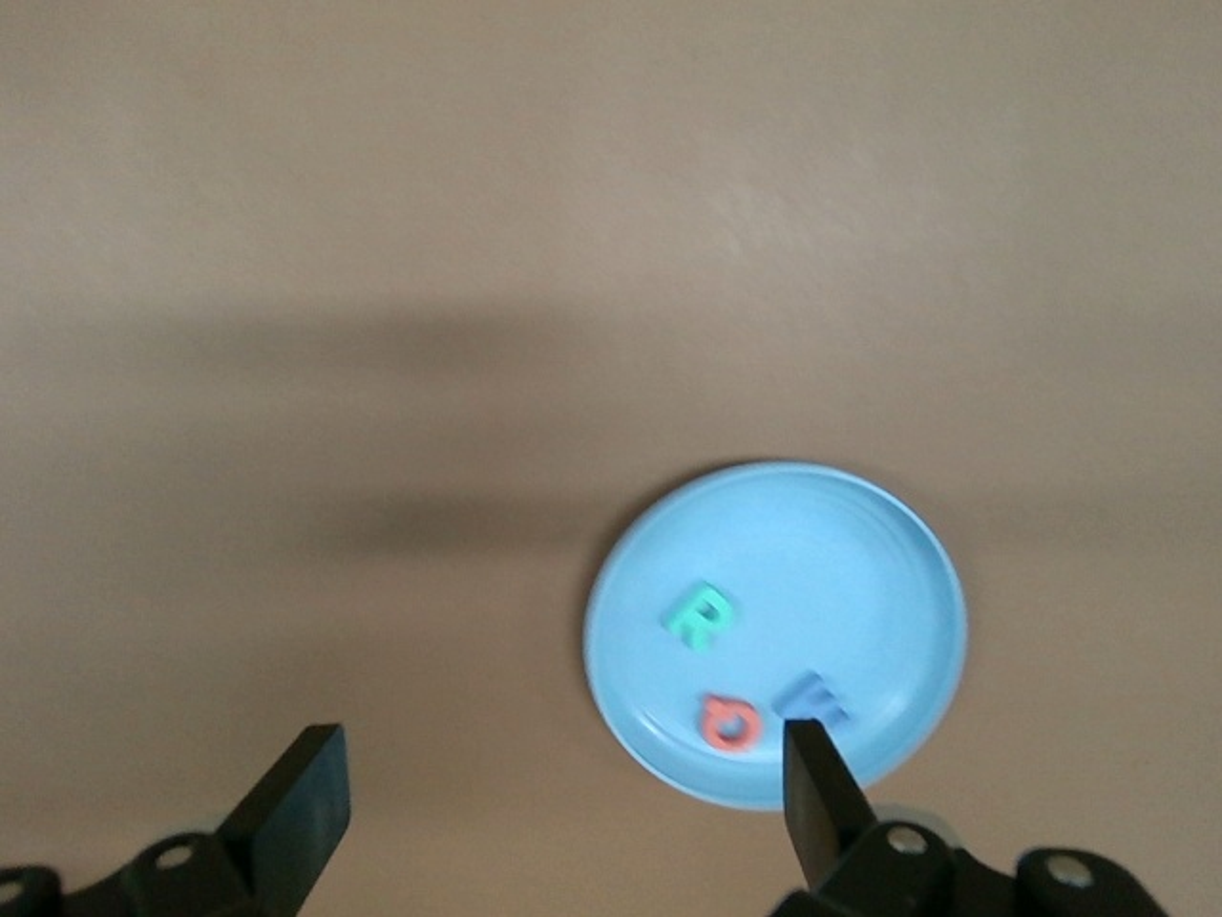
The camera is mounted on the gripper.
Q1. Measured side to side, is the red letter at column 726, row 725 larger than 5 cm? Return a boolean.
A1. false

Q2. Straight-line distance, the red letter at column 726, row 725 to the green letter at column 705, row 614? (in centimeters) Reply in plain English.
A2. From the red letter at column 726, row 725 to the green letter at column 705, row 614 it is 6.8 cm.

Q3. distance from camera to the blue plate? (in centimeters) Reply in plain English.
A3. Judging by eye, the blue plate is 39.8 cm from the camera.

